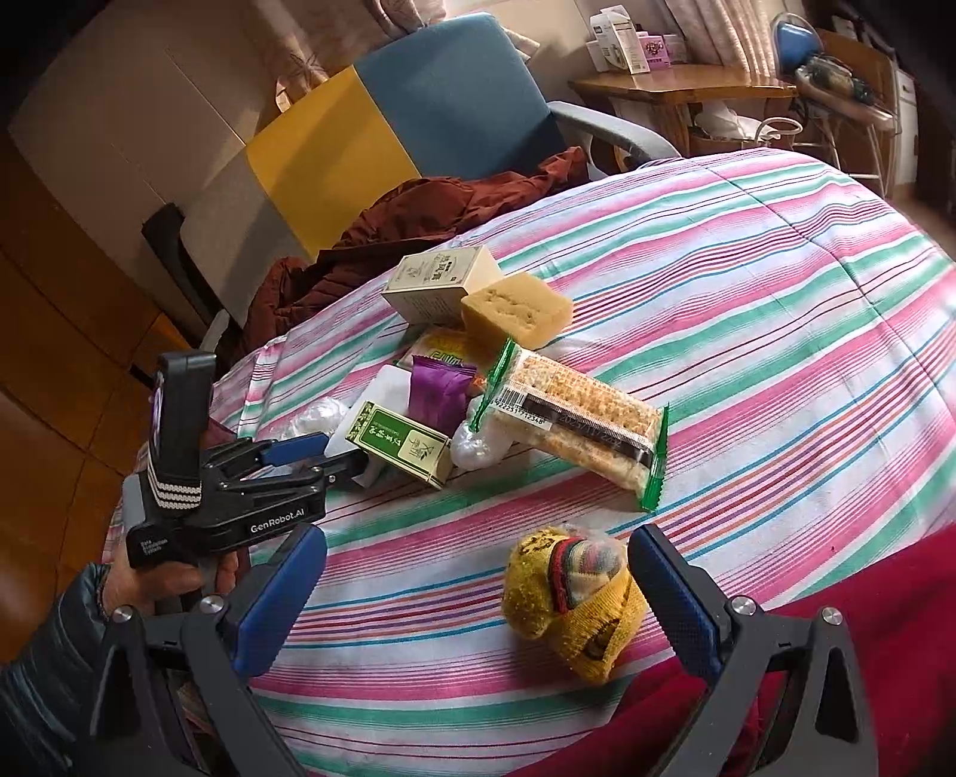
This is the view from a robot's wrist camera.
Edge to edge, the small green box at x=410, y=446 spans 3.1 cm.
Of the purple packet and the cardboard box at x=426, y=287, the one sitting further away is the cardboard box.
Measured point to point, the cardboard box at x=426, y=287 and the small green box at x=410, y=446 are 14.5 cm apart.
